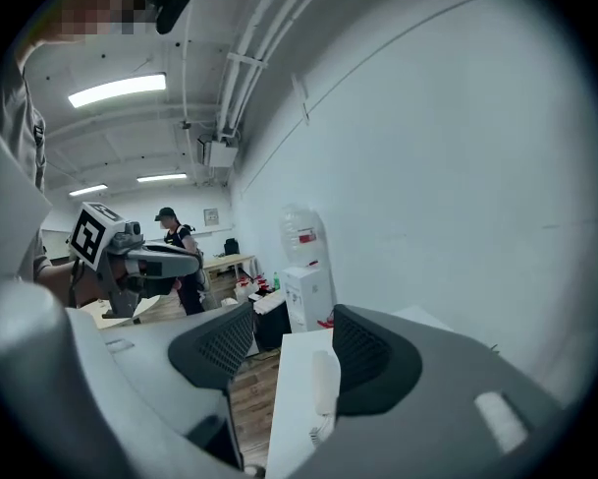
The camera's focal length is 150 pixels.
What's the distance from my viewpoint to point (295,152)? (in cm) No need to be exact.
Depth: 128 cm.
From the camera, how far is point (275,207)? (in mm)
I'd estimate 1828 mm.
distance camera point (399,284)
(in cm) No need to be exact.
Maybe 70 cm.
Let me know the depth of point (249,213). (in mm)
It's about 2867 mm away.
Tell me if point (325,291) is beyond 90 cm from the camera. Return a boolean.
true
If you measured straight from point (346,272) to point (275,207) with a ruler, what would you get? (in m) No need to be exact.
That's roughly 1.21 m.
